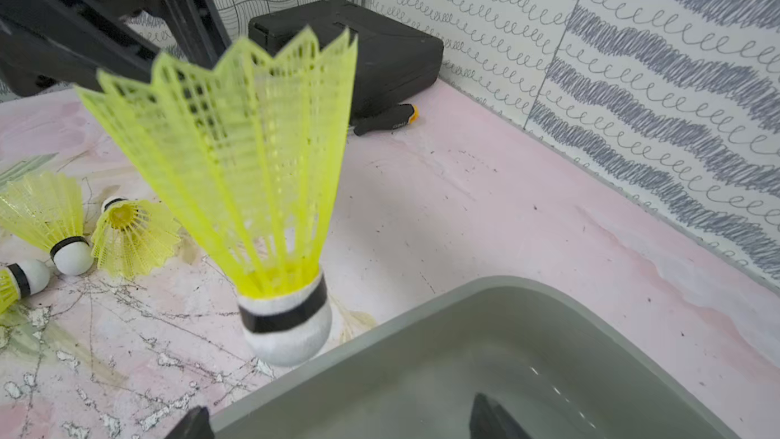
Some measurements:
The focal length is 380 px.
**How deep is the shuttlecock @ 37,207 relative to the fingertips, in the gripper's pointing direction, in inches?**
Around 8.1 inches forward.

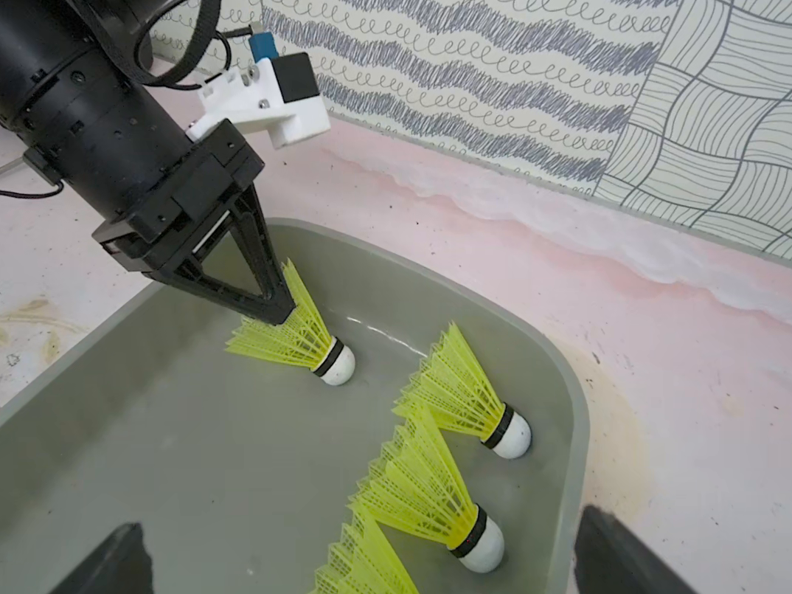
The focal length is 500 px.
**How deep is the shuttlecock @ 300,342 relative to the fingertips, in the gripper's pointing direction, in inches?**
Around 7.9 inches forward.

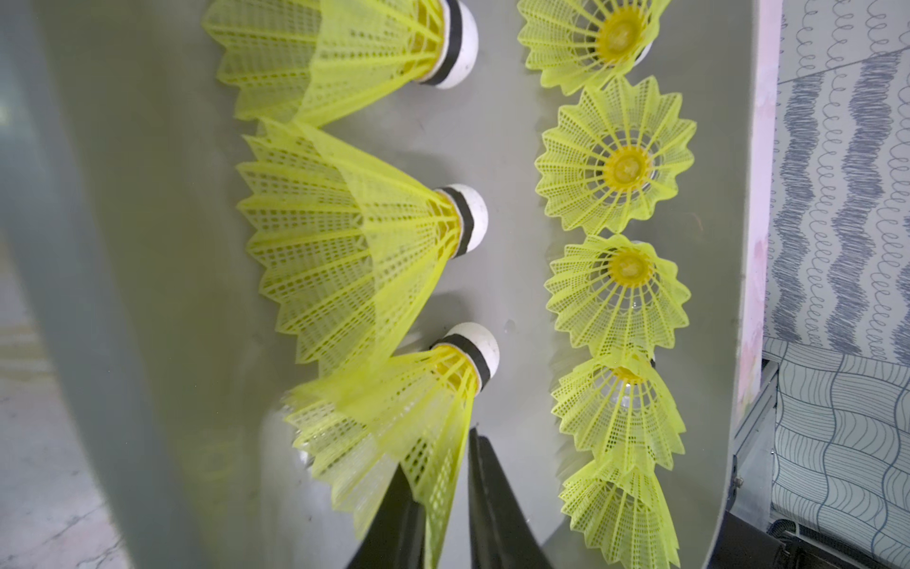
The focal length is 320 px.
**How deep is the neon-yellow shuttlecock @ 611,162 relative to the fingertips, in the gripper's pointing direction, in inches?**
Around 4.5 inches forward.

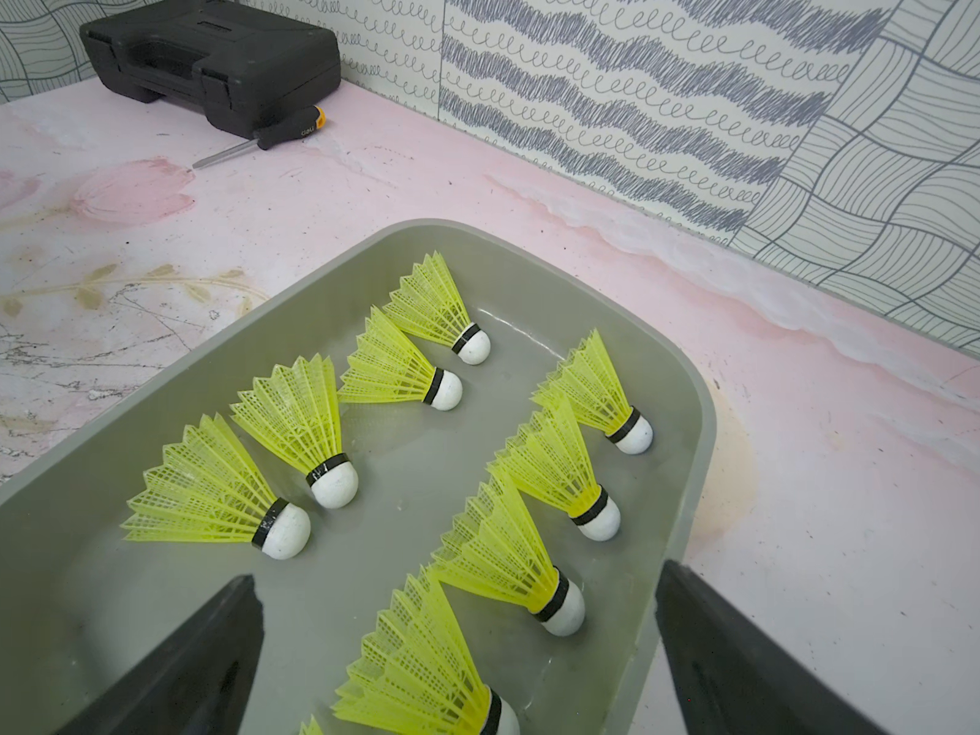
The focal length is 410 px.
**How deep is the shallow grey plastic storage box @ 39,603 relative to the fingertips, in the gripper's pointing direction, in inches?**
Around 2.4 inches forward.

